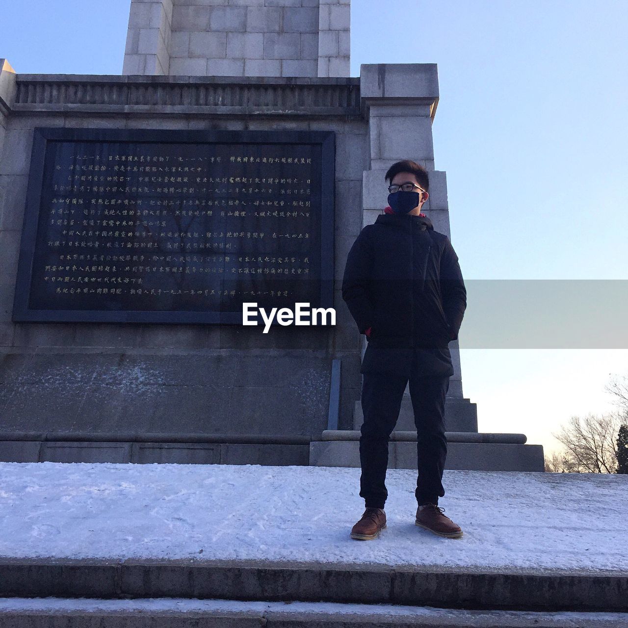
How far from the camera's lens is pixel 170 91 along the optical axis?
914 cm

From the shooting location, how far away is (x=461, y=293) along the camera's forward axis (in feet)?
12.4

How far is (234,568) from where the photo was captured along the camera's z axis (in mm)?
2678

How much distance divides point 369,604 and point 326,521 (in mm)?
926

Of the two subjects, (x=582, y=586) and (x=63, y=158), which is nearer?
(x=582, y=586)

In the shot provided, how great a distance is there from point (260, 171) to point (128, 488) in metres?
5.50

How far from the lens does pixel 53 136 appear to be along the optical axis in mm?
8828

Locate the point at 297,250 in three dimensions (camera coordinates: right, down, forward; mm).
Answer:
(-230, -865, 8320)

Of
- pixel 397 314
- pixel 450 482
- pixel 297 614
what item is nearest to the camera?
pixel 297 614

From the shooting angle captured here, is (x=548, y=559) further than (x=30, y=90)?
No

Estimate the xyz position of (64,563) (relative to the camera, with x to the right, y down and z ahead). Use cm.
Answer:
(-111, 112, 273)

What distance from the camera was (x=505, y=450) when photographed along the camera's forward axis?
18.8ft

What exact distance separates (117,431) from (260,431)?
62.4 inches

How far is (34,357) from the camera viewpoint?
25.6 ft

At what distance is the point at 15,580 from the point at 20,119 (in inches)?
318

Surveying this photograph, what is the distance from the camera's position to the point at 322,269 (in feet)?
26.9

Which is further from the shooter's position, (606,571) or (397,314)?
(397,314)

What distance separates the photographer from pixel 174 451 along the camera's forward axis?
6.41 meters

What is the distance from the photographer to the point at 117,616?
242 centimetres

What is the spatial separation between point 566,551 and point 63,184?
792 cm

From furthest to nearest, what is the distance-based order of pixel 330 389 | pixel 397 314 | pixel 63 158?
pixel 63 158 > pixel 330 389 > pixel 397 314

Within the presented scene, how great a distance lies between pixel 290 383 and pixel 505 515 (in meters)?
3.93

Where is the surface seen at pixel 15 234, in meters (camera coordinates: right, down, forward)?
(-4.10, -1.09, 8.41)
